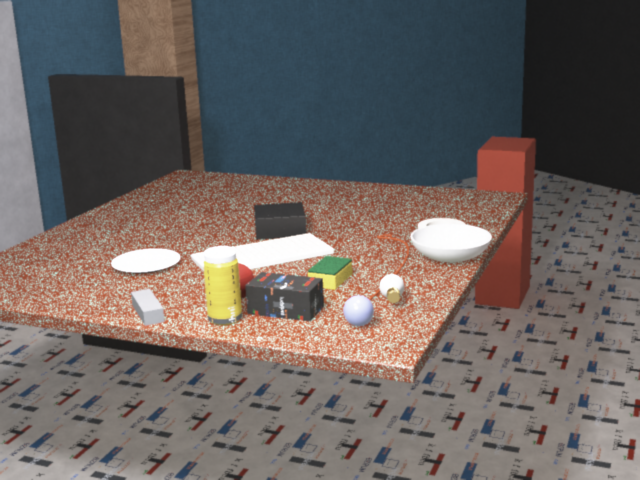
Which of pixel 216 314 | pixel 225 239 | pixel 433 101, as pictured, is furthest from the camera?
pixel 433 101

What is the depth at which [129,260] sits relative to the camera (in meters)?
2.054

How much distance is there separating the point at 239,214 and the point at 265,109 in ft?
7.339

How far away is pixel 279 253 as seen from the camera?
2033mm

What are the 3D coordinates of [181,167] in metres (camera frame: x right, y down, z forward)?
(-0.460, -0.241, 2.973)

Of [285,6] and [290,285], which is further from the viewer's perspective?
[285,6]

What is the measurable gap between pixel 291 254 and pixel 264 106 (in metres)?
2.620

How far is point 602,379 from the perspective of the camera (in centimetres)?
297.2

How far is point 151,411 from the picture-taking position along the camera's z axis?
9.439ft

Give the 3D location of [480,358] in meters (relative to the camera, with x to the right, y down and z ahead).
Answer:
(0.565, 0.417, 3.152)

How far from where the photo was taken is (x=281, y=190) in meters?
2.614

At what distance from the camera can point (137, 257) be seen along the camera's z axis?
2.071 m

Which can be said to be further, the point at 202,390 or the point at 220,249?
the point at 202,390

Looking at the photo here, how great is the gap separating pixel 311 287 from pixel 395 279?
0.181 meters

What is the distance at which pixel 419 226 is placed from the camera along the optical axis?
2.163m

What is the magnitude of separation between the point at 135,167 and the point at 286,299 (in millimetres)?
1492

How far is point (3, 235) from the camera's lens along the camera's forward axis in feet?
11.690
